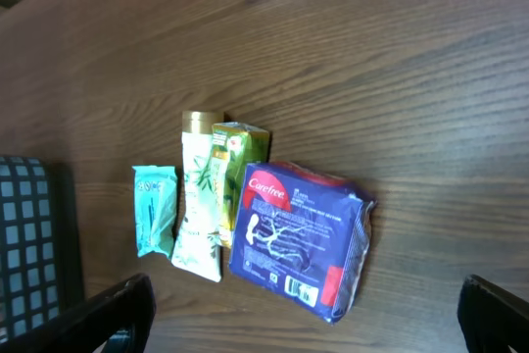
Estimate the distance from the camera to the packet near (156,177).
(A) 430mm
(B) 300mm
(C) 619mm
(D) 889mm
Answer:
(A)
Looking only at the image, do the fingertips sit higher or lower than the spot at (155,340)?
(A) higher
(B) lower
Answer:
(A)
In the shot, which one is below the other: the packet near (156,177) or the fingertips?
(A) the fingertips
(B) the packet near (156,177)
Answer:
(A)
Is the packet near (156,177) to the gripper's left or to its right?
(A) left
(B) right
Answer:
(A)
